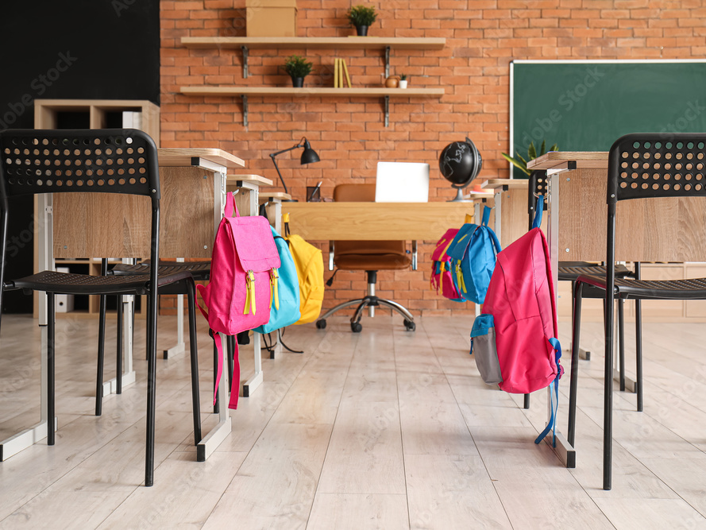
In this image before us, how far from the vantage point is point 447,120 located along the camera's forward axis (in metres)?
4.76

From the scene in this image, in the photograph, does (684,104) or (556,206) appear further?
(684,104)

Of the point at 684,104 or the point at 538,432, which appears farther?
the point at 684,104

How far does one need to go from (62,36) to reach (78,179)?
393cm

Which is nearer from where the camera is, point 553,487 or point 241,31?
point 553,487

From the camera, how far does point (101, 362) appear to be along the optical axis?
2056mm

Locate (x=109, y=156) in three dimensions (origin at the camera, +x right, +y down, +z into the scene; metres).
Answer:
(-0.59, -0.27, 1.46)

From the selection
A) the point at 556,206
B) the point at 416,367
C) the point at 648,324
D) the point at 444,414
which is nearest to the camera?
the point at 556,206

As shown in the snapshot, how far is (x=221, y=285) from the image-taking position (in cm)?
168

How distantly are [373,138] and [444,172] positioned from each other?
5.01 ft

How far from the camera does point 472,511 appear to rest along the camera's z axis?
1333 mm

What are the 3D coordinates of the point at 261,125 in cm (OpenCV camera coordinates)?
(-72, -111, 477)

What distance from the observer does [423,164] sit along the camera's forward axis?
3.29 metres

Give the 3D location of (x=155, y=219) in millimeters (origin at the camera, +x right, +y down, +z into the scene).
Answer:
(-488, -112, 1482)

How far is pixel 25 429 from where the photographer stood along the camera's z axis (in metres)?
1.83

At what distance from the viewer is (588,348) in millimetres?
3306

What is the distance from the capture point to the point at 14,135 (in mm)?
1446

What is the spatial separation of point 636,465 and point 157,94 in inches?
171

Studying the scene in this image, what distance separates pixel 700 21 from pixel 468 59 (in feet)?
5.85

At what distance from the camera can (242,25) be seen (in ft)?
15.5

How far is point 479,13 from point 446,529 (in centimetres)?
436

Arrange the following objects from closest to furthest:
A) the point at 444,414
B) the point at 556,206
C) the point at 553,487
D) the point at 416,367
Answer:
the point at 553,487 → the point at 556,206 → the point at 444,414 → the point at 416,367

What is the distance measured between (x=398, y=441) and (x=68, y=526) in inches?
36.2
